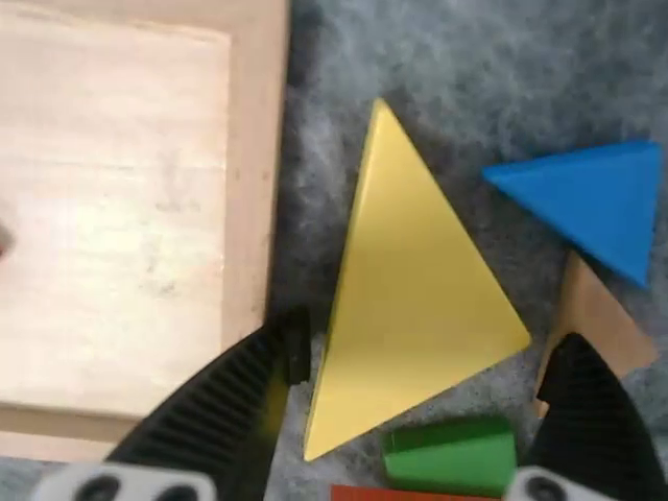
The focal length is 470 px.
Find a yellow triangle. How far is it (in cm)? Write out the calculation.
Pixel: (423, 315)
Opposite edges: (340, 279), (516, 315)
Size in pixels = √((516 − 340)² + (315 − 279)²) = 180 px
Real size ≈ 4.2 cm
Distance from the camera = focal length × real size / size in pixels = 470 × 4.2 / 180 = 11.0 cm
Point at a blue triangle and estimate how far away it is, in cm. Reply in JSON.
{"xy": [595, 193], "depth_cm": 9.8}
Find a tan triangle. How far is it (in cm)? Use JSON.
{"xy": [590, 312], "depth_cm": 11.0}
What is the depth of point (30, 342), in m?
0.124
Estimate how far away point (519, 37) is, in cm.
9.4
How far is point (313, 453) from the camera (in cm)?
12.8
